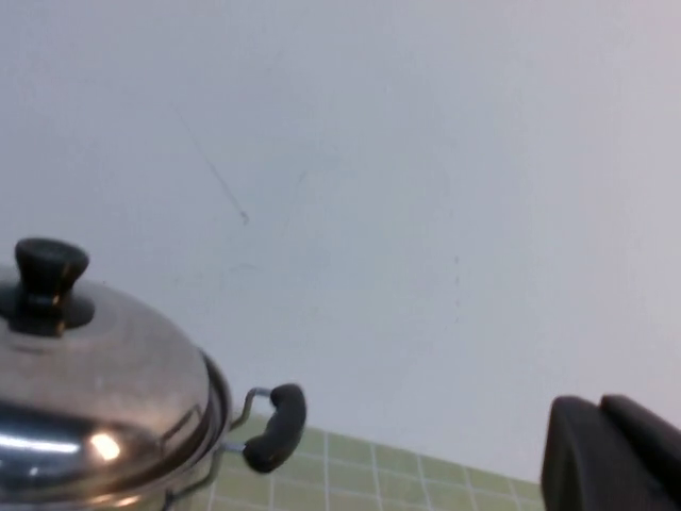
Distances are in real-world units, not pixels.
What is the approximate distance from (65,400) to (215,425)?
9.9cm

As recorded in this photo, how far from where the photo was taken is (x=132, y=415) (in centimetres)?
32.9

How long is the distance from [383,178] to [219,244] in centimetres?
16.5

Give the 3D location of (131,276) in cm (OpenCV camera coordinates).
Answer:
(-19.4, 0.3, 61.1)

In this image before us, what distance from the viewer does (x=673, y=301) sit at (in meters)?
0.645

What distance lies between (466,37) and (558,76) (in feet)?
0.290

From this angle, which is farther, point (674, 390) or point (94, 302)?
point (674, 390)

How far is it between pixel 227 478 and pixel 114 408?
10.55 inches

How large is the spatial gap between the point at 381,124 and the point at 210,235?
18.8cm

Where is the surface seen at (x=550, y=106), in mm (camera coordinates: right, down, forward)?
(190, -146, 567)

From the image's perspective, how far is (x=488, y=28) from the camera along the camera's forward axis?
0.539 m

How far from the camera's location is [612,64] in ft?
1.820

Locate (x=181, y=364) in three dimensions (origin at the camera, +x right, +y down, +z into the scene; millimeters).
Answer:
(-90, 54, 378)

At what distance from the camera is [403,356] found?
25.71 inches

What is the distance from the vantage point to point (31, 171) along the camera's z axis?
22.55 inches

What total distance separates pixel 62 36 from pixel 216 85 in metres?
0.130

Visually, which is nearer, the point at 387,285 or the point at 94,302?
the point at 94,302

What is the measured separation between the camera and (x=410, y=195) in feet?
1.932

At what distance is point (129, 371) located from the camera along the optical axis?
0.344 meters

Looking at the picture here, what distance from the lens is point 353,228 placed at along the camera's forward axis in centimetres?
59.8

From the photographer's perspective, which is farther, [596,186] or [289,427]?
[596,186]
